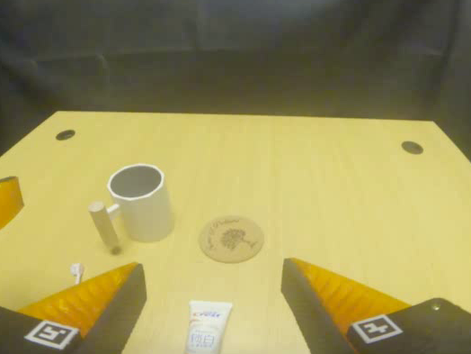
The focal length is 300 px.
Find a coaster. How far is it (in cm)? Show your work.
Pixel: (232, 237)
Edges: (199, 239), (263, 239)
Apparent size = 263 - 199 = 64 px
Physical size ~ 7.9 cm
Depth = focal length * physical size / apparent size = 300 * 7.9 / 64 = 37.0 cm
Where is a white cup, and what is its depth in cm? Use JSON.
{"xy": [136, 186], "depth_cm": 37.5}
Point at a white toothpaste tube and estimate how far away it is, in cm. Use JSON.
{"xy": [208, 312], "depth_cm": 25.6}
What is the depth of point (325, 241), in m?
0.331
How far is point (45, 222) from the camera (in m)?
0.398
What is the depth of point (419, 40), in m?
0.511
